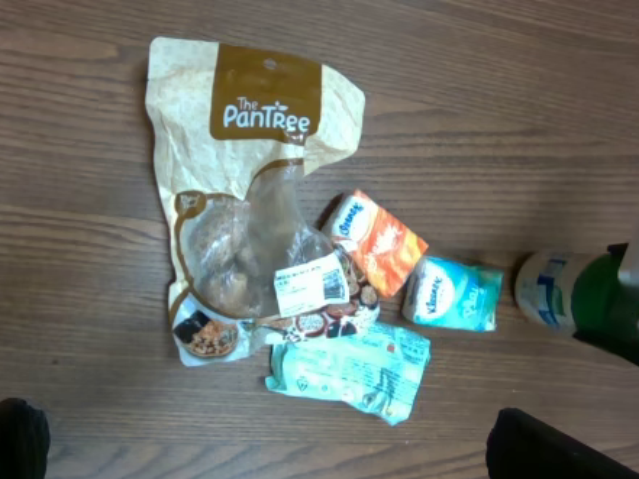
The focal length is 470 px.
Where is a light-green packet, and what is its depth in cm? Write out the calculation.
Location: (358, 369)
Endpoints: (284, 344), (419, 382)
Span in pixels = sqrt((419 - 284)**2 + (382 - 344)**2) = 140 px
Actual span ~ 10.5 cm
Distance from the camera = focal length * actual span / span in pixels = 470 * 10.5 / 140 = 35.2 cm
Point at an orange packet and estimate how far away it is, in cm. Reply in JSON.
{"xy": [368, 232], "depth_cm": 34.7}
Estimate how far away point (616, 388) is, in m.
0.441
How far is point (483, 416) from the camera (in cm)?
40.4
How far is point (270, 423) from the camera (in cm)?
35.8
